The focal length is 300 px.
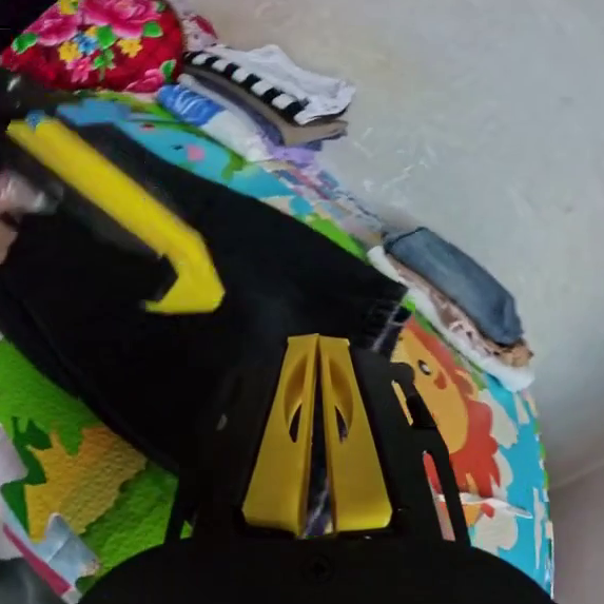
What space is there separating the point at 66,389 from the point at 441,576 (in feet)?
0.877

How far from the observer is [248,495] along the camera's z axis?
0.190ft

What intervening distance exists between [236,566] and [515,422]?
29.42 inches

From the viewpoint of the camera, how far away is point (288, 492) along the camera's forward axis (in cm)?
5.9

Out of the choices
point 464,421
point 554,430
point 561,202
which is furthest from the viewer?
point 554,430

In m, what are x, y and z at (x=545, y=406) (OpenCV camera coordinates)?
(1.065, 0.421, 0.963)

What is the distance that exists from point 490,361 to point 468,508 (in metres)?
0.400

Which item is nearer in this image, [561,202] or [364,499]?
[364,499]

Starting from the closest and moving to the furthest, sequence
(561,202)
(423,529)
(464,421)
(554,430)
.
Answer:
(423,529), (464,421), (561,202), (554,430)

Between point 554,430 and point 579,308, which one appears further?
point 554,430

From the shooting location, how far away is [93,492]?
0.503 ft

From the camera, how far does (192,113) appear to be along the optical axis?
71.7 centimetres

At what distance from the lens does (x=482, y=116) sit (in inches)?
28.84

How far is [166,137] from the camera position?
62.4cm

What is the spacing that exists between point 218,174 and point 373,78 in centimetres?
66.5

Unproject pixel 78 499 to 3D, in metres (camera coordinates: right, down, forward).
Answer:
(-0.164, 0.132, 0.145)

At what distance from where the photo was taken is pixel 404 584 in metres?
0.034

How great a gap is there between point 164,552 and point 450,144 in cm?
108.0

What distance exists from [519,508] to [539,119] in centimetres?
104.1

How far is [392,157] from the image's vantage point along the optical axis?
92.3 centimetres

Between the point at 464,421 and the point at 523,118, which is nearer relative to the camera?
the point at 464,421

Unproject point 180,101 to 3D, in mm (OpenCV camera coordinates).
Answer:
(-347, -580, 714)

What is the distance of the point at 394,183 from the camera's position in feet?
3.134
